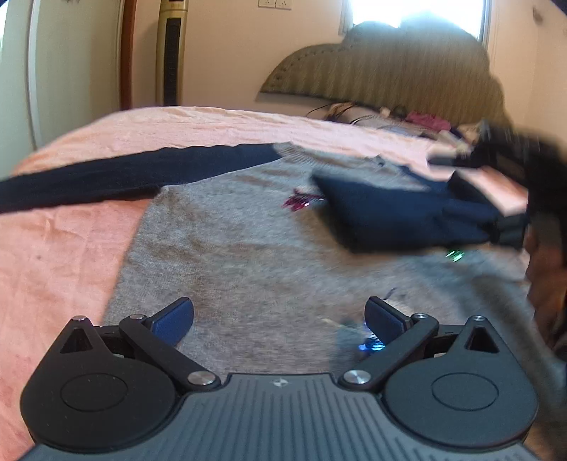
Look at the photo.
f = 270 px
Measured from the camera, the closer of pixel (386, 81) and pixel (482, 166) is pixel (482, 166).
Pixel (471, 125) lies at roughly 133.2 cm from the camera.
Ranking pixel (473, 327) and pixel (220, 335) by depth, the farther comes out as pixel (220, 335).
Taking depth into account, pixel (473, 327) and pixel (482, 166) are 15.1 cm apart.
